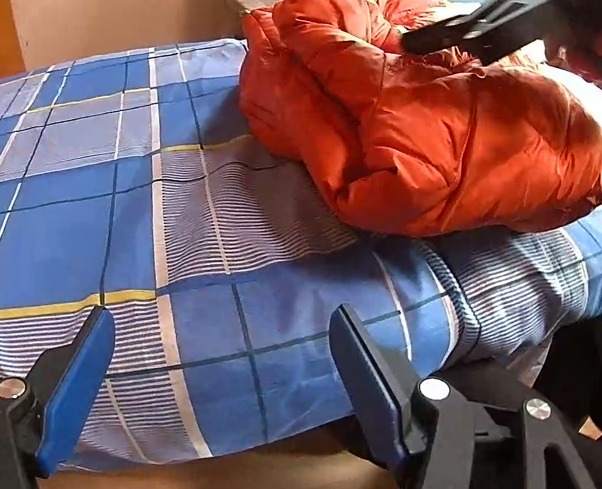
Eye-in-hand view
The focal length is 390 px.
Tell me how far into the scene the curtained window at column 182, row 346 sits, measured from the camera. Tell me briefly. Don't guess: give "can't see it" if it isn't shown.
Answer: can't see it
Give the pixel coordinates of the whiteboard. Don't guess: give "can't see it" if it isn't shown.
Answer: can't see it
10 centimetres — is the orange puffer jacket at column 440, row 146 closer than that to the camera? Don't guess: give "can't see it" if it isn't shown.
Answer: no
